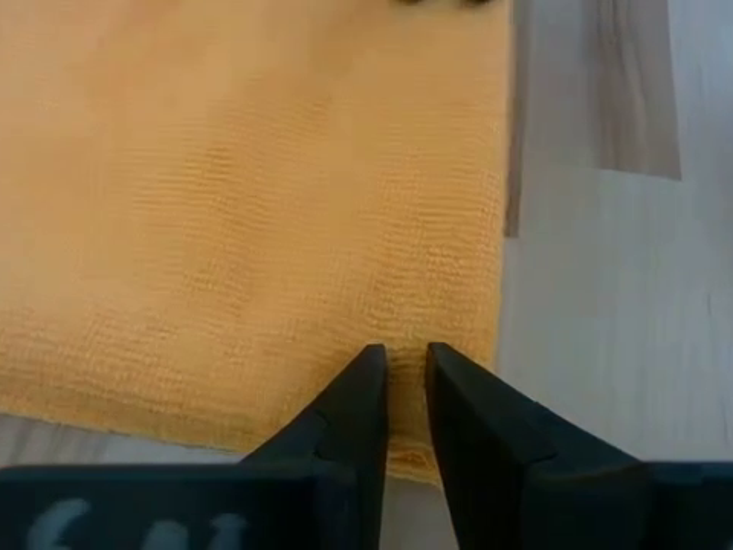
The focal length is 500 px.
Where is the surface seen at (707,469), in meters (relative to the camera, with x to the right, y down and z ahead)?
(0.024, 0.014, 0.035)

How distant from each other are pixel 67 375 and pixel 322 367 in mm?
58

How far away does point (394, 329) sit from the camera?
114mm

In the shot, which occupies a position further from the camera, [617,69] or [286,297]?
[617,69]

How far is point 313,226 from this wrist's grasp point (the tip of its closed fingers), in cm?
4.2

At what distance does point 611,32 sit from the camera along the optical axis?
164 millimetres

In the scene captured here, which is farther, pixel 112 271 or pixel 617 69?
pixel 617 69

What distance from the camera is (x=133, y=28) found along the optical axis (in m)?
0.16

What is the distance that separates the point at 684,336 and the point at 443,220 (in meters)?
0.07

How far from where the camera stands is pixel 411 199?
12.8cm

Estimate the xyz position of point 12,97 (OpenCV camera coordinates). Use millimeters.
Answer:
(-107, -54, 146)

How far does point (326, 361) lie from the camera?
4.38 inches

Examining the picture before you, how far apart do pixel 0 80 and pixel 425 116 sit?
0.427 ft

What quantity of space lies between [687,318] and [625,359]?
2.1 centimetres

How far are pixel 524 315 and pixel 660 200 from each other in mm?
54

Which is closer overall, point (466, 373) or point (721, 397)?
point (466, 373)

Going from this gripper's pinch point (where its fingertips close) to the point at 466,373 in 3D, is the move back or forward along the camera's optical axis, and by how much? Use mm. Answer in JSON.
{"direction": "back", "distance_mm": 22}

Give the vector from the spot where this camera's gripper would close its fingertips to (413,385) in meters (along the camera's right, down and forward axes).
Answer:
(0.002, 0.004, 0.000)

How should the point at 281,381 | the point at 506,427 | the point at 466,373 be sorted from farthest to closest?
the point at 281,381 > the point at 466,373 > the point at 506,427

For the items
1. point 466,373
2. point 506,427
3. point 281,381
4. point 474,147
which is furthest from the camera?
point 474,147

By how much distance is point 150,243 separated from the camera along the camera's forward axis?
125 millimetres

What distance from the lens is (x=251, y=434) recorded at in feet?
0.35

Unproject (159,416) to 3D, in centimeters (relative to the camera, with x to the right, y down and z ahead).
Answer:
(-4.6, 3.1, 10.8)

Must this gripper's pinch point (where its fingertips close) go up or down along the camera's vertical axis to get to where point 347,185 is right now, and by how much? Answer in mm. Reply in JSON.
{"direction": "up", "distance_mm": 44}

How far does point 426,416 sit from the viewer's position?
4.22 inches

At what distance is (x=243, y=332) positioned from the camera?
0.11m

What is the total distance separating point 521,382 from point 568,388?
1.1cm
